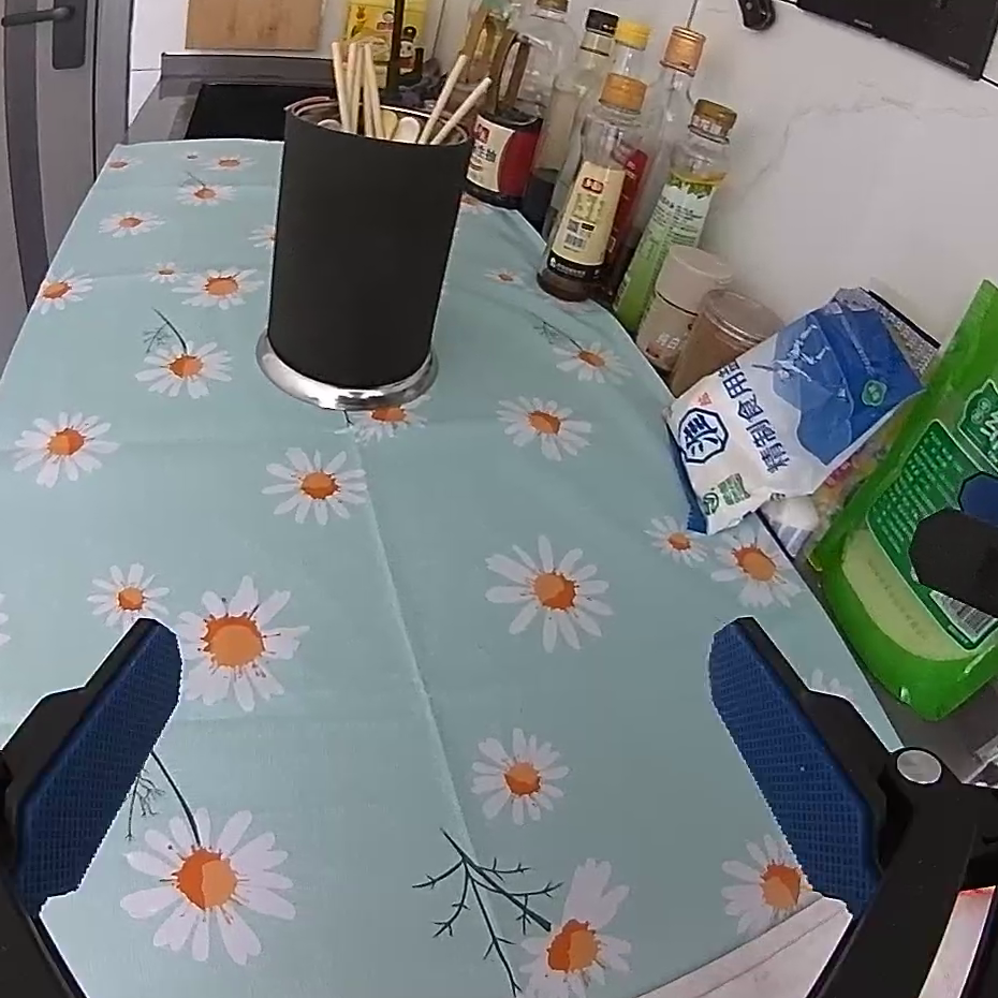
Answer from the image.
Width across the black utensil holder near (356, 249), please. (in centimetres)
Around 10.0 cm.

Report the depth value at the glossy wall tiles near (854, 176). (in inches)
Around 14.5 in.

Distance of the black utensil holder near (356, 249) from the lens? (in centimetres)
Around 34.4 cm.

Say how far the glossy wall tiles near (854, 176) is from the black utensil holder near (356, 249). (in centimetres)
Around 33.9 cm.

